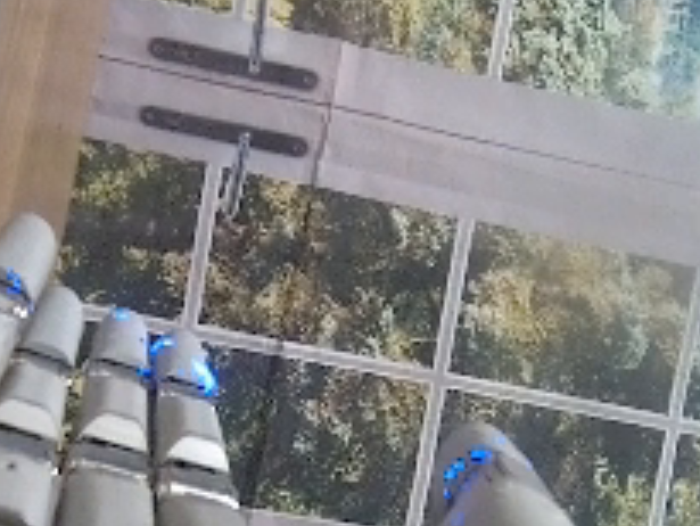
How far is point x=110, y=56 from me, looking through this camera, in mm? approx. 559 mm
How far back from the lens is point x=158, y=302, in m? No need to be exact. approx. 0.55 m
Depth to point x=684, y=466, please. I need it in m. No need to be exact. approx. 0.64 m
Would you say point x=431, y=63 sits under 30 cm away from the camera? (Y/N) N
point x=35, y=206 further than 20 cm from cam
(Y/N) Y
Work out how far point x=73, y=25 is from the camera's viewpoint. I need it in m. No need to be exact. approx. 0.45 m
